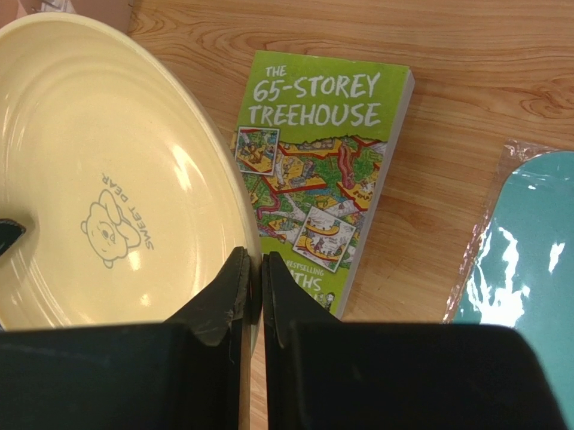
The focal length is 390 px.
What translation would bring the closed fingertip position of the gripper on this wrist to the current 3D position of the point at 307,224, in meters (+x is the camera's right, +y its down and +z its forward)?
(0.027, -0.009, 0.154)

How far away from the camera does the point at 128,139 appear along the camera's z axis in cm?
16.9

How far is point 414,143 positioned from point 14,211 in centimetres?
27.3

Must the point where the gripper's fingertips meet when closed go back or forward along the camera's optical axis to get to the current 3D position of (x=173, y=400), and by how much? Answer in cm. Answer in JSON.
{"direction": "back", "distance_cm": 11.6}

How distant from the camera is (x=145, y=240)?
0.594ft

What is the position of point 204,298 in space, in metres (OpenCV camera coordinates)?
(-0.021, 0.021, 0.094)

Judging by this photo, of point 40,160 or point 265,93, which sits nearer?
point 40,160

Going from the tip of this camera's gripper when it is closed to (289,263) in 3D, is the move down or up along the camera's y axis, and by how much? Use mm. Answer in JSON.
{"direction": "down", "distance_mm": 22}

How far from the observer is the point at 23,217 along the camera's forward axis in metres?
0.21

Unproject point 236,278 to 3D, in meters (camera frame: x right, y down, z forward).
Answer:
(-0.014, 0.018, 0.109)

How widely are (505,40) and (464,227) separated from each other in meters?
0.13

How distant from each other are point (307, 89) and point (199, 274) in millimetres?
190

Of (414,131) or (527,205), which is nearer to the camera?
(527,205)

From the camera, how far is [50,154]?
19.2 cm

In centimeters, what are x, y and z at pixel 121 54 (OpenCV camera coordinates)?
(-6.5, -6.3, 14.5)

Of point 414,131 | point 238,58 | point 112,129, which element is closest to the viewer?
point 112,129

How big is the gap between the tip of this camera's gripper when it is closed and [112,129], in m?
0.09

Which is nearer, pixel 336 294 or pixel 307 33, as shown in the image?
pixel 336 294

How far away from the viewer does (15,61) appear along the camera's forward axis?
0.16 meters

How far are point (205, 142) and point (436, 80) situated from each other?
0.715ft

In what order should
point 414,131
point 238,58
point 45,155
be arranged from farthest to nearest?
point 238,58 → point 414,131 → point 45,155

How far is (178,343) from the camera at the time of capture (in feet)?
0.12

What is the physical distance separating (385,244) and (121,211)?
0.20 m

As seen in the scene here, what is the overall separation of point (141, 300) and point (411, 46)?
26.4 centimetres

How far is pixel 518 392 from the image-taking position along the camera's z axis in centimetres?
3.2

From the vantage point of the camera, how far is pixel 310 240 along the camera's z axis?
0.991 feet

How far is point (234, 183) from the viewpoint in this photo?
0.415 feet
